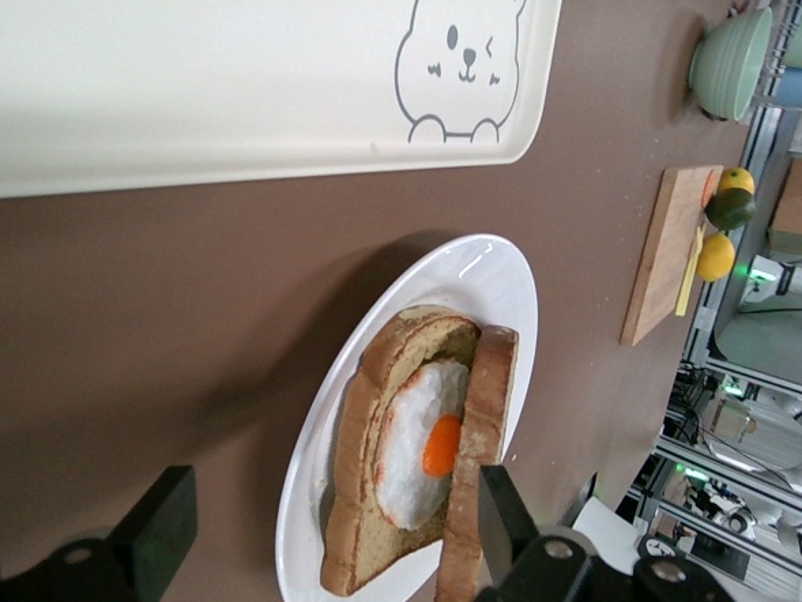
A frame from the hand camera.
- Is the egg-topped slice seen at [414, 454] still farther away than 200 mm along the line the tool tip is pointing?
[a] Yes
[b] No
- b
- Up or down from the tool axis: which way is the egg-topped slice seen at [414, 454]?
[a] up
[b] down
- b
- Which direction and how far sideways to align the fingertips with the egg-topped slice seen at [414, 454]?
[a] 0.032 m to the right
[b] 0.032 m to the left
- a
